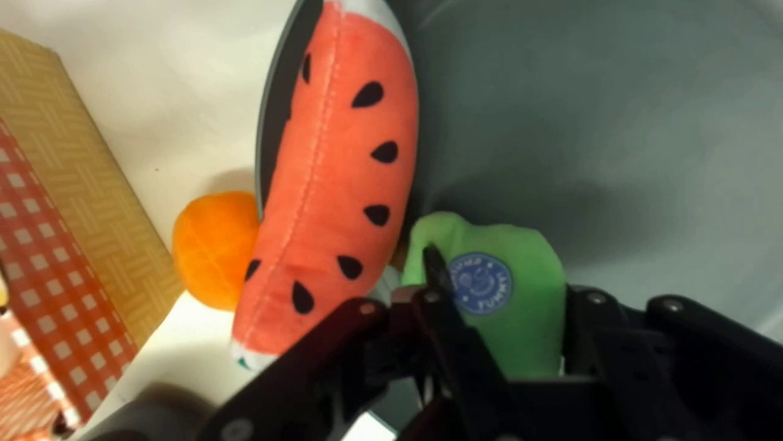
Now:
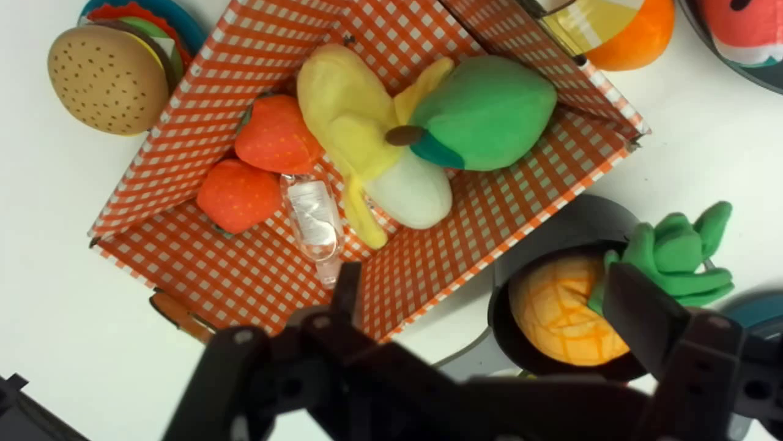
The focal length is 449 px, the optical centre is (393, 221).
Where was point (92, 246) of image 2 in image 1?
out of view
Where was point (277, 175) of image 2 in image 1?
out of view
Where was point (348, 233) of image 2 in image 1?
out of view
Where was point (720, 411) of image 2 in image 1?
on the gripper
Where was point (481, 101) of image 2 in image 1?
out of view
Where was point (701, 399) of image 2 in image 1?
on the gripper
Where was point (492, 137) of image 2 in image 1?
out of view
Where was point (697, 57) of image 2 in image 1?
hidden
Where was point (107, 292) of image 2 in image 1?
out of view
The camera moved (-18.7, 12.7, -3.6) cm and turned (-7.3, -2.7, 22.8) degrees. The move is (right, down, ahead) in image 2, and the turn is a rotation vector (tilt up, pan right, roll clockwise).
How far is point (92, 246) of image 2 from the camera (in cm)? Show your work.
Match in image 1: out of view, so can't triangulate
Depth ≈ 27.5 cm
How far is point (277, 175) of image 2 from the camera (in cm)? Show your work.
Match in image 1: out of view, so can't triangulate
Depth ≈ 32.3 cm
